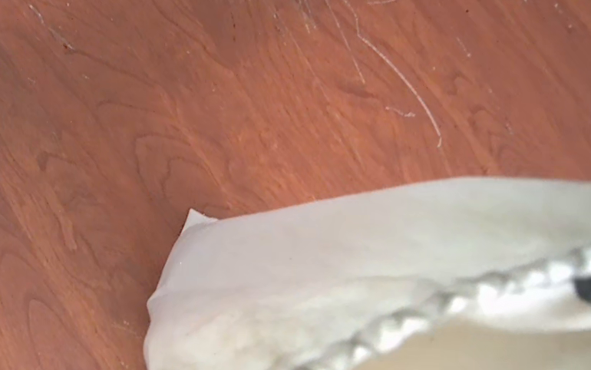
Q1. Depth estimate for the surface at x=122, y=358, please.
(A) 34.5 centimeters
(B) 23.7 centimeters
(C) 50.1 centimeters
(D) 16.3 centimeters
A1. A

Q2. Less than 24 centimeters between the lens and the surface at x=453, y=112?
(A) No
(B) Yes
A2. A

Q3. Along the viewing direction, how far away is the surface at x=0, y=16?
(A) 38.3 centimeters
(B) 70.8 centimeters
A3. A

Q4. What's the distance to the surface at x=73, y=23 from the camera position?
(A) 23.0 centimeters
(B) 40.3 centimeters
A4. B

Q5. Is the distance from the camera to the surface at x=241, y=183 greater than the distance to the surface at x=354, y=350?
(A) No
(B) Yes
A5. B

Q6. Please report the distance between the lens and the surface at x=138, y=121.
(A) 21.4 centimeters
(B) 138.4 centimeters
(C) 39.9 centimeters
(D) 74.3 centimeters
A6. C

